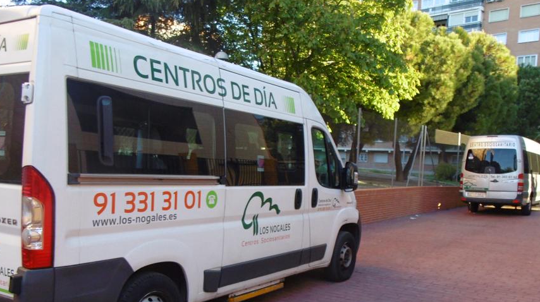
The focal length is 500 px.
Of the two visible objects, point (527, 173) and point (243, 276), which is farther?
point (527, 173)

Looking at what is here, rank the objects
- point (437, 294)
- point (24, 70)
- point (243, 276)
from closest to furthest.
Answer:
1. point (24, 70)
2. point (243, 276)
3. point (437, 294)

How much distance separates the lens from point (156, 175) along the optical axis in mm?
3874

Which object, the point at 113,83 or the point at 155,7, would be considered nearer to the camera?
the point at 113,83

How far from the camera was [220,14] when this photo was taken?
1198 centimetres

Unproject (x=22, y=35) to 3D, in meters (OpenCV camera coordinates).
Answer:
(-1.62, -0.76, 3.28)

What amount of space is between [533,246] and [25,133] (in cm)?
1016

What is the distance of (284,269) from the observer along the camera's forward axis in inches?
214

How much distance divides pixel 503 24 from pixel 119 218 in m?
52.7

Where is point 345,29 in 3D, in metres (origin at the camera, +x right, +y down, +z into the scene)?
(1.58, -2.54, 10.37)

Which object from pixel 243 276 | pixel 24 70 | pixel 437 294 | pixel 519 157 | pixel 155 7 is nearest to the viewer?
pixel 24 70

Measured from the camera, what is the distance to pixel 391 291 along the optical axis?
6250mm

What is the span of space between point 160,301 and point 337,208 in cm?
299

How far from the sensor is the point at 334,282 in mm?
6537

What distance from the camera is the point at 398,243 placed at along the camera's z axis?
391 inches

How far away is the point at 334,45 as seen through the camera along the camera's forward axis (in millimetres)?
10933

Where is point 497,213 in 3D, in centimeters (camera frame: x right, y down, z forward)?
(789, 218, 1717)

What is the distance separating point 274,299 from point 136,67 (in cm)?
319

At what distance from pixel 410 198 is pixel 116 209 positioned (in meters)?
13.0

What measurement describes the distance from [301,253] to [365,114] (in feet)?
51.7

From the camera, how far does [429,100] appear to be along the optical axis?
20.9 metres

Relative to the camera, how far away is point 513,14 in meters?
48.1
